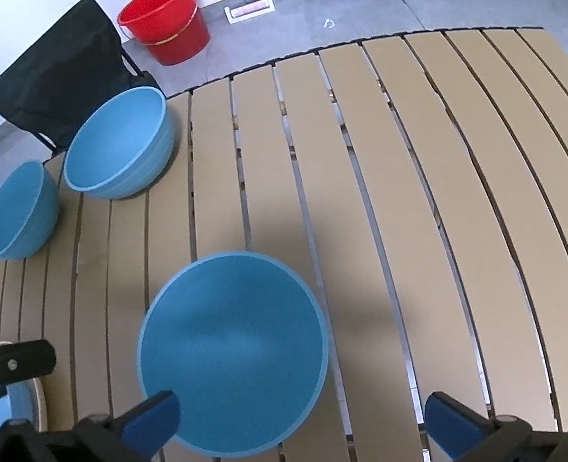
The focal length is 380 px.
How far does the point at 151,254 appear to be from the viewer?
0.387 meters

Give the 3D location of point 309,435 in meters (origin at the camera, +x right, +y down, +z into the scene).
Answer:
(0.019, 0.163, 0.268)

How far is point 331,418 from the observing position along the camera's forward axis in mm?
270

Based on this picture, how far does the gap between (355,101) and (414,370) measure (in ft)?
0.958

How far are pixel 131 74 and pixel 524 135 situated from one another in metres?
0.920

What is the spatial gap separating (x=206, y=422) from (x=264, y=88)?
0.380 m

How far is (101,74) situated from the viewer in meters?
0.823

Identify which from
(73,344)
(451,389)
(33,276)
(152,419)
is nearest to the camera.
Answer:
(152,419)

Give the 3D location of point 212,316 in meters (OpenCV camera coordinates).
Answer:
(-0.061, 0.070, 0.303)

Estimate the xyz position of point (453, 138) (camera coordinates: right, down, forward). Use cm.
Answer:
(17.1, -10.2, 35.2)

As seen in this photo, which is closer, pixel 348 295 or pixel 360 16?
pixel 348 295

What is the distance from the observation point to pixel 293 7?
1362 millimetres

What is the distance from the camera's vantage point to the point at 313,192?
1.195 ft

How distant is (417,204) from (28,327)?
48.9cm

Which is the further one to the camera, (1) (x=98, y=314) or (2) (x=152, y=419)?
(1) (x=98, y=314)

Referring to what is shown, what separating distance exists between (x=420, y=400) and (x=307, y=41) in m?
1.267

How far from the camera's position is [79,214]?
460 mm

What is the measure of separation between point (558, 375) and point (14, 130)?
236.9cm

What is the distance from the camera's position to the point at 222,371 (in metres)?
0.294

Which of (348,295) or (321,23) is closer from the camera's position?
(348,295)

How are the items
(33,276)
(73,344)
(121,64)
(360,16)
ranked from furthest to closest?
(360,16), (121,64), (33,276), (73,344)

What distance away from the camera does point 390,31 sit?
115.5cm

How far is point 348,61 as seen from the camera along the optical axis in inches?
17.19
